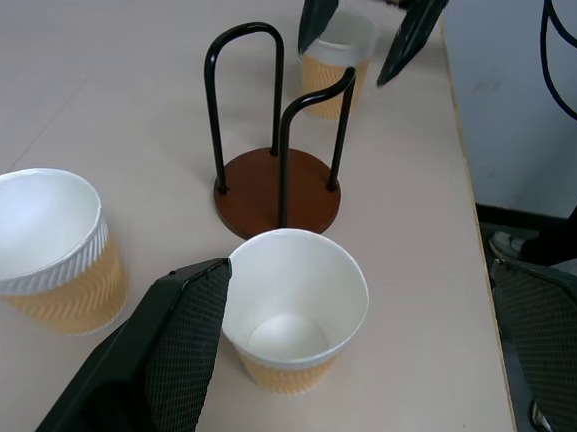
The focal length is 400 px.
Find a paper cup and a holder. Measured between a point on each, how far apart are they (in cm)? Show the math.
Paper cup: pixel (297, 290), depth ≈ 24.1 cm
Holder: pixel (264, 194), depth ≈ 32.7 cm
Difference in the image plane ≈ 7.6 cm
Depth difference = 32.7 - 24.1 = 8.6 cm
Straight-line distance = sqrt(difference in the image plane^2 + depth difference^2) = sqrt(7.6^2 + 8.6^2) = 11.5 cm
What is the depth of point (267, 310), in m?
0.251
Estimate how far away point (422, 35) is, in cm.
21.4
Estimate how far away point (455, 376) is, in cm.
26.6
